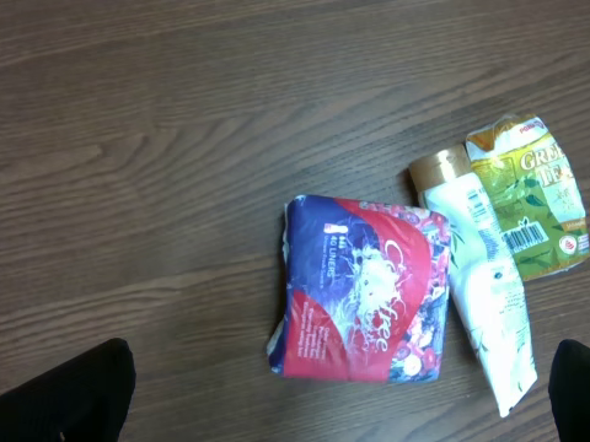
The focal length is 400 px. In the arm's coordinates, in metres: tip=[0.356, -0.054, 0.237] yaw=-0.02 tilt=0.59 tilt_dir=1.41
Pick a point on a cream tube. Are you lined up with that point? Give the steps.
Cream tube: pixel (484, 278)
Where the gripper would land: (308, 304)
Error right in the picture: about 0.139 m
Error up in the picture: about 0.019 m
Picture right, in the arm's axes = (cos(yaw), sin(yaw)) = (cos(-0.02), sin(-0.02)) = (1.000, -0.020)
Picture up, in the arm's axes = (-sin(yaw), cos(yaw)) = (0.020, 1.000)
Move = error right * picture right + error up * picture up = 0.139 * (1.000, -0.020) + 0.019 * (0.020, 1.000) = (0.139, 0.016) m
Target = tip + move = (0.356, -0.054) + (0.139, 0.016) = (0.495, -0.038) m
Distance to move = sqrt(0.139^2 + 0.016^2) = 0.140 m
Lined up (within 0.02 m)? 0.140 >= 0.02, so no
